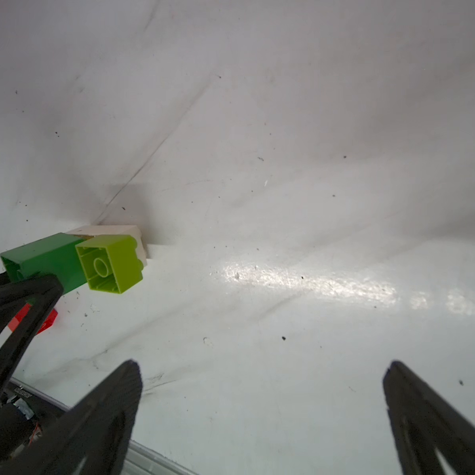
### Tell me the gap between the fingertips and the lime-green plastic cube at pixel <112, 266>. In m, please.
0.12 meters

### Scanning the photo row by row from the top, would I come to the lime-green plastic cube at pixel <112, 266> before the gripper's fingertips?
yes

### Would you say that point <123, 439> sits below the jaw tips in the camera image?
yes

